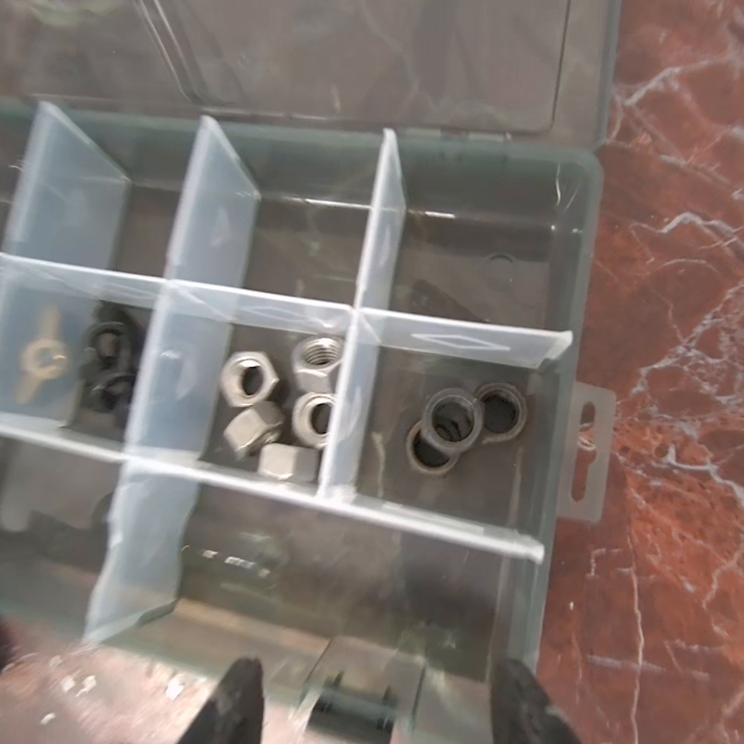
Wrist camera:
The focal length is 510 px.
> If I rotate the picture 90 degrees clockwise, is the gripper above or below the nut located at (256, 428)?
Below.
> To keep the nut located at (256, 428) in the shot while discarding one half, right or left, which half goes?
Right.
